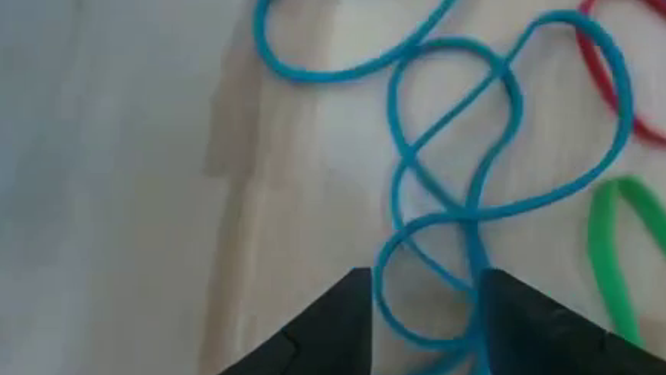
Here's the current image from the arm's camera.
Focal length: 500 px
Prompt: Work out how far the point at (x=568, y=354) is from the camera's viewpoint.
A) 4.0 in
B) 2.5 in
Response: B) 2.5 in

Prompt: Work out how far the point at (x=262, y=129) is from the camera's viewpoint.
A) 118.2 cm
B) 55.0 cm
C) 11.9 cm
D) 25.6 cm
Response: C) 11.9 cm

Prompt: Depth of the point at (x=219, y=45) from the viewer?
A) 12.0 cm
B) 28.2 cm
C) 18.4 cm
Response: A) 12.0 cm

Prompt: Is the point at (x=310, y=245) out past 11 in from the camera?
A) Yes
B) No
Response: B) No

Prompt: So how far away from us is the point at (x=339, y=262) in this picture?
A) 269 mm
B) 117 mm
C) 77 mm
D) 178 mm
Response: B) 117 mm

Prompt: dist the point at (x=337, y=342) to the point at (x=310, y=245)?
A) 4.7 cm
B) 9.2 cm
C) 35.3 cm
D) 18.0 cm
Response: A) 4.7 cm

